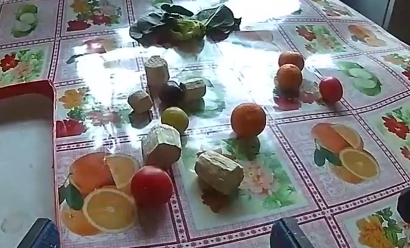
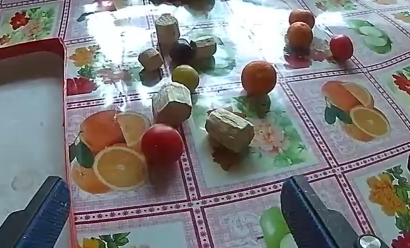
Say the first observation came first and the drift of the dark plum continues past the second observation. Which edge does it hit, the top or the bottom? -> the top
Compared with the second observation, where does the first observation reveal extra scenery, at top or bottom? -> top
